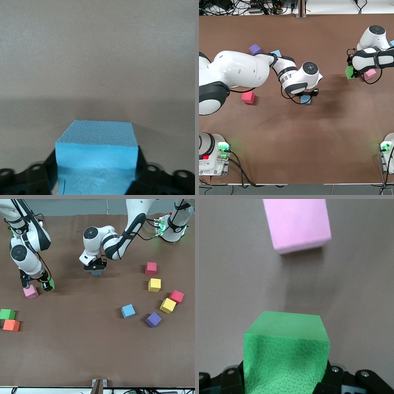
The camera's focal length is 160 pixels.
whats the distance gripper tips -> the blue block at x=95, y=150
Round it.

Around 6 cm

